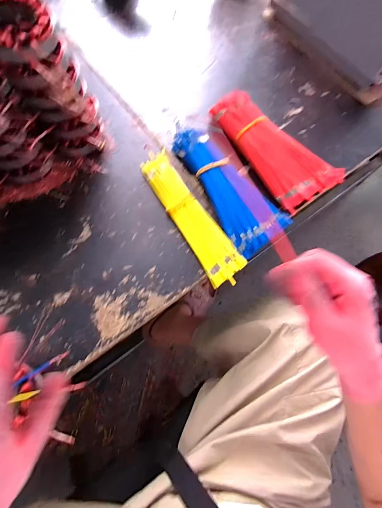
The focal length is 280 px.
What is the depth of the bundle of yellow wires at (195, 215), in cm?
44.8
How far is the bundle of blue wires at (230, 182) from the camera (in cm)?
46.4
